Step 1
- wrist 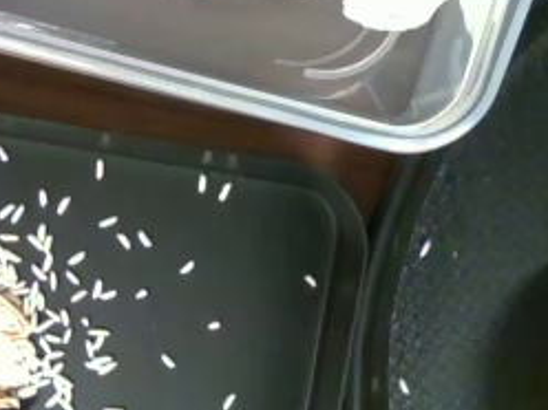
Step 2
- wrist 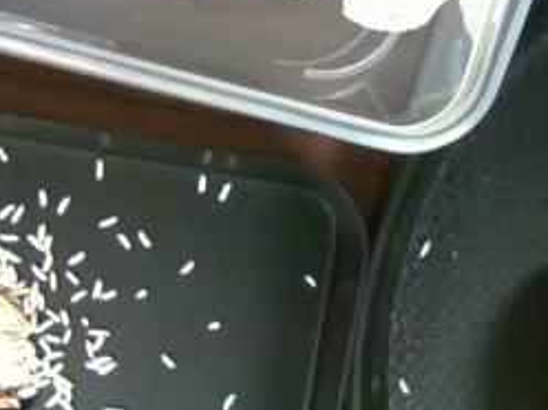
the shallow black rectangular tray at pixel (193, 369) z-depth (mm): 263
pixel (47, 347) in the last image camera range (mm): 267
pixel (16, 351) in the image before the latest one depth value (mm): 266
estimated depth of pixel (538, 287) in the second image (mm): 248
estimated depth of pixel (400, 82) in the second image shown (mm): 244
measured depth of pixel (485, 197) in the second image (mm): 247
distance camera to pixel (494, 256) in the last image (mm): 249
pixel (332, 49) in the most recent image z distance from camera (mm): 246
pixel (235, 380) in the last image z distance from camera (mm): 262
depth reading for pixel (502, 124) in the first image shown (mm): 244
